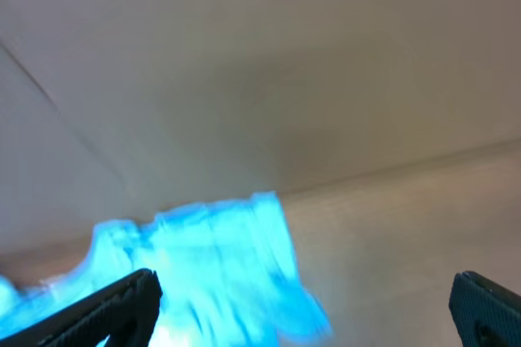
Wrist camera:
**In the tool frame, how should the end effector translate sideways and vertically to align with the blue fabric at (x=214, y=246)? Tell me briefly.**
It's 0.120 m left and 0.187 m down.

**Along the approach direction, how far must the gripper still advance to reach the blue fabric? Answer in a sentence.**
Ignoring sideways offset, the blue fabric is ahead of the fingertips along the approach axis by 0.259 m.

